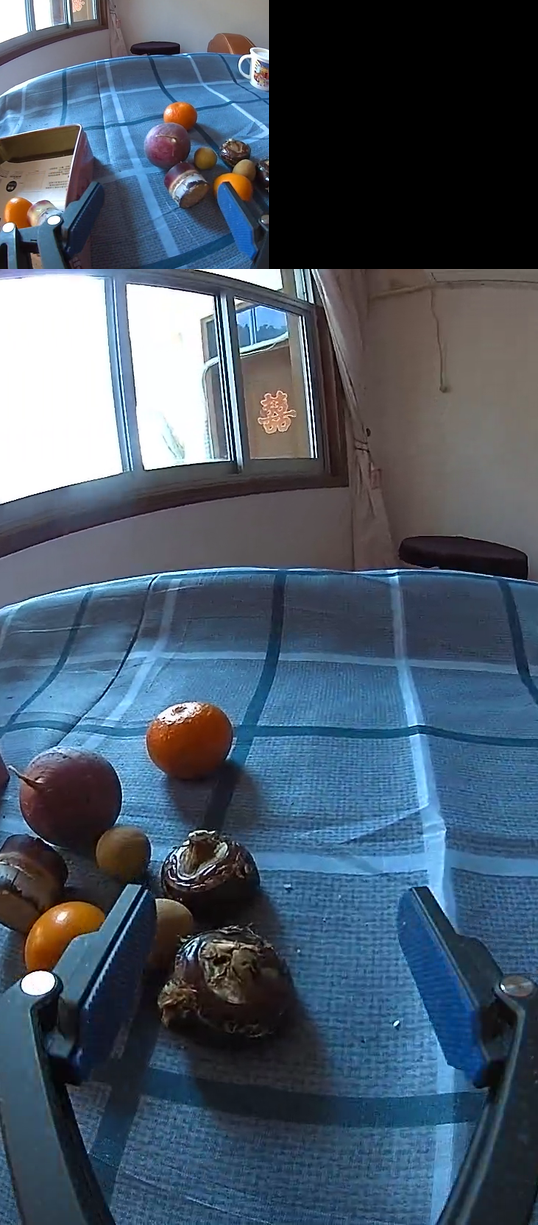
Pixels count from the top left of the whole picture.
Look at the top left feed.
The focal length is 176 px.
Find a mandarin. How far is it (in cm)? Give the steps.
Pixel: (180, 115)
Edge pixels: (165, 108), (196, 120)
Size in pixels = √((196 - 165)² + (120 - 108)²) = 33 px
Actual size ≈ 4.7 cm
Distance = focal length · actual size / size in pixels = 176 · 4.7 / 33 = 25.1 cm
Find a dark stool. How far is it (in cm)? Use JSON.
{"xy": [155, 47], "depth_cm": 181.4}
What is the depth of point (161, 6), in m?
1.900
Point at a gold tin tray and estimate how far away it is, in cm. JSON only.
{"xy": [78, 138], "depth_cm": 16.5}
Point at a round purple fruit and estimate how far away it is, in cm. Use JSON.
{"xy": [166, 145], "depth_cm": 17.0}
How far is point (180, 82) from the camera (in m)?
0.389
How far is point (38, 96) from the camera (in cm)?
30.7
